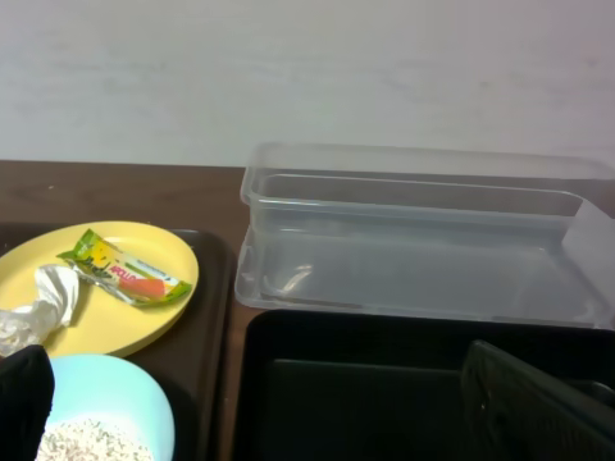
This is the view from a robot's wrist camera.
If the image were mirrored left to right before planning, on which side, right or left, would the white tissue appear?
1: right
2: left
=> 1
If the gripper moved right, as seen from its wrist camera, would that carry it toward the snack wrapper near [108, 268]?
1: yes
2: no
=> 2
